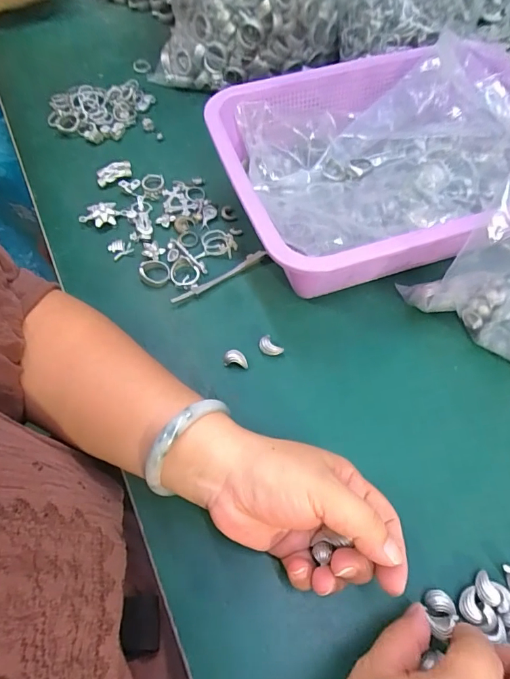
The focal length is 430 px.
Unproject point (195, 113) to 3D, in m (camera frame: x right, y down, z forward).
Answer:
(-0.068, -0.254, 0.499)

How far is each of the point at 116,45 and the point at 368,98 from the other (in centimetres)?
34.9

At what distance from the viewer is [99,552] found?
0.705ft

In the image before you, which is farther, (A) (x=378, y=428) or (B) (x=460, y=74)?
(B) (x=460, y=74)

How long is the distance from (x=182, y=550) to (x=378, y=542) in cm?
13.1

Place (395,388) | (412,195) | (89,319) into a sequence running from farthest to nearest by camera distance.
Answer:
(412,195), (395,388), (89,319)

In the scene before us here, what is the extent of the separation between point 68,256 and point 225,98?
202 mm

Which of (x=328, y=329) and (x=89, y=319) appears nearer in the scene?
(x=89, y=319)

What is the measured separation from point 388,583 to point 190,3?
56.9 cm

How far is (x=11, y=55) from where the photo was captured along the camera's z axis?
0.548m

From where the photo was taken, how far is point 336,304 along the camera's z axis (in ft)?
1.239

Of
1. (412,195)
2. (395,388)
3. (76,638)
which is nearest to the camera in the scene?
(76,638)

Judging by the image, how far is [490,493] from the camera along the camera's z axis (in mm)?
293

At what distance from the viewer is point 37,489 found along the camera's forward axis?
19.9 cm

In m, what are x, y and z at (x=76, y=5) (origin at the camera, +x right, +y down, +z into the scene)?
(-0.246, -0.456, 0.613)

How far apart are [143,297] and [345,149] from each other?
23.5 centimetres

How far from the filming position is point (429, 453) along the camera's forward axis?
311 millimetres

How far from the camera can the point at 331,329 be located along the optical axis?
365 millimetres

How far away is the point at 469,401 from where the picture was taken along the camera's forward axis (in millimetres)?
333

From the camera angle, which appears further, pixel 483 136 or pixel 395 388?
pixel 483 136

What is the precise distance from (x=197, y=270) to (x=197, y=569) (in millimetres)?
243

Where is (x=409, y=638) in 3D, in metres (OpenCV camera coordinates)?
(0.083, 0.162, 0.222)

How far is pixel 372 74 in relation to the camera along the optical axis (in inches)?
16.68
